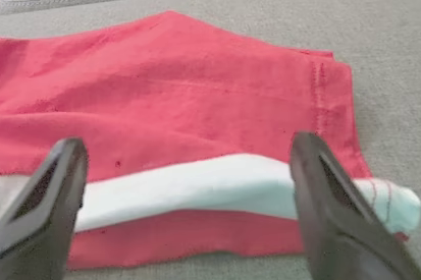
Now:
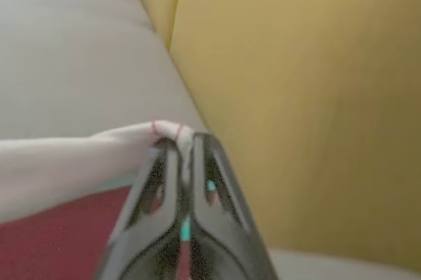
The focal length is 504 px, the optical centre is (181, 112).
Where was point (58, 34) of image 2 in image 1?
out of view
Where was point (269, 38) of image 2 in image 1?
out of view
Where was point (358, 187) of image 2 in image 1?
out of view
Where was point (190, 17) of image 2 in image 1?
out of view
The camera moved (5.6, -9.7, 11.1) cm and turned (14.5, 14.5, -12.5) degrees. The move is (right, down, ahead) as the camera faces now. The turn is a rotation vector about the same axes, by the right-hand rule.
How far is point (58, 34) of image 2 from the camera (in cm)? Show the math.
Match in image 1: out of view, so can't triangulate
Depth by eye ≈ 112.3 cm
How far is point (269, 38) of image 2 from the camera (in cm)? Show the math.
Match in image 1: out of view, so can't triangulate
Depth by eye ≈ 67.5 cm
